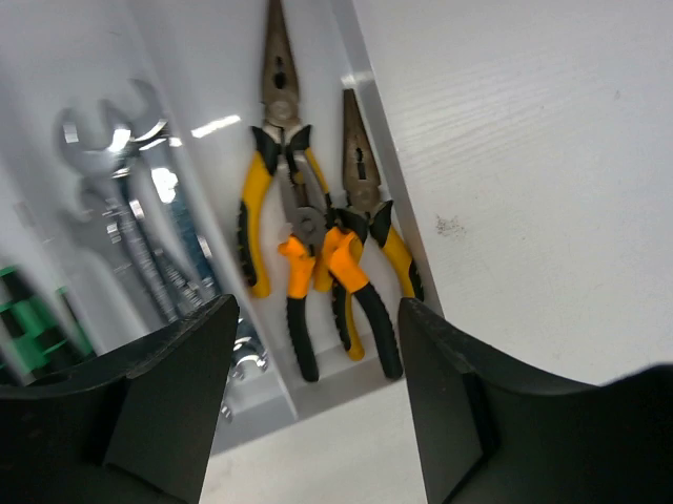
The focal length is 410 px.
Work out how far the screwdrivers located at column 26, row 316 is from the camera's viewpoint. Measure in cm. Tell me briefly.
Looks like 22.0 cm.
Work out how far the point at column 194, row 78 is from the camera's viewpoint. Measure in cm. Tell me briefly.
Looks like 21.8 cm.
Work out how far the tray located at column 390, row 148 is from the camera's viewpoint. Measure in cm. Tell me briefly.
Looks like 24.3 cm.
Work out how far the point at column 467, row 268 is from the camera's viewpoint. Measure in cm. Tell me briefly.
Looks like 27.1 cm.
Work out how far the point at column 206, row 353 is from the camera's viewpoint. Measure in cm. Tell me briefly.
Looks like 11.6 cm.
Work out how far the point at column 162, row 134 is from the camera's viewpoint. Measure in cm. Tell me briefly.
Looks like 21.9 cm.
